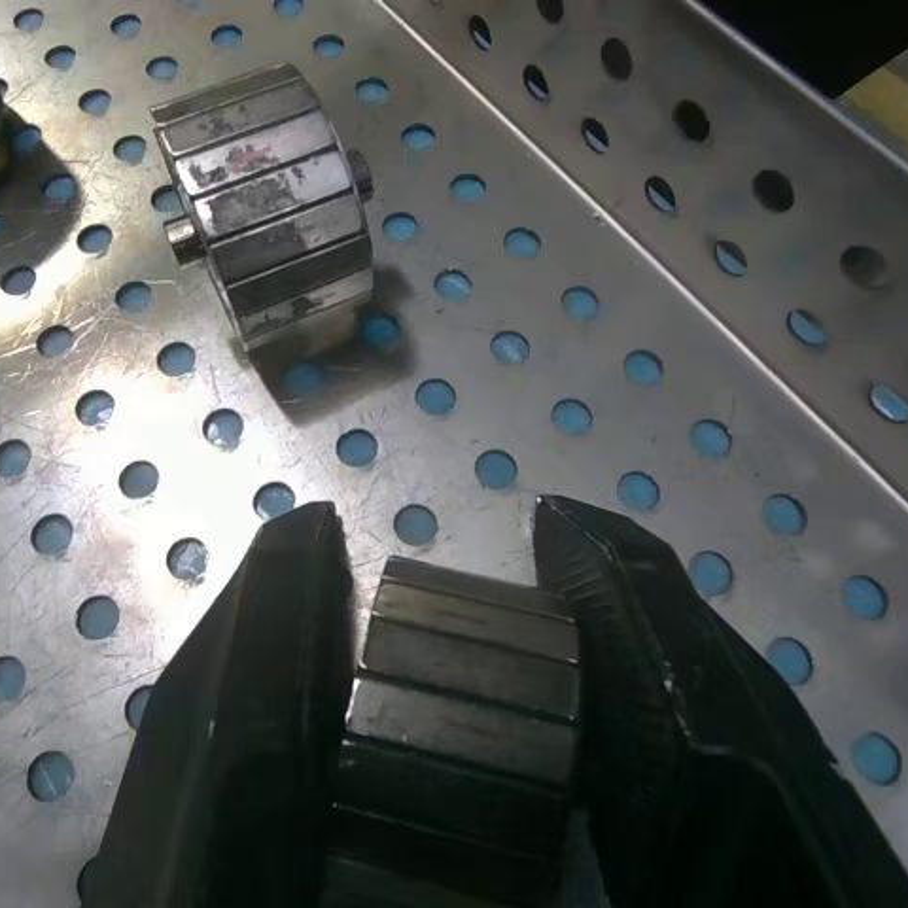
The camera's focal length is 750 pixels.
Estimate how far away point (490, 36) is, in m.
0.141
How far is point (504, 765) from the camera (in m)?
0.074
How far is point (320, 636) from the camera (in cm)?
7.3
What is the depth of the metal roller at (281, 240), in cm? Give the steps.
Real size ≈ 4.2 cm
Endpoints: (225, 84), (319, 346)
Size in the image = √((319 - 225)² + (346 - 84)²) = 278 px
Distance = focal length × real size / size in the image = 750 × 4.2 / 278 = 11.3 cm
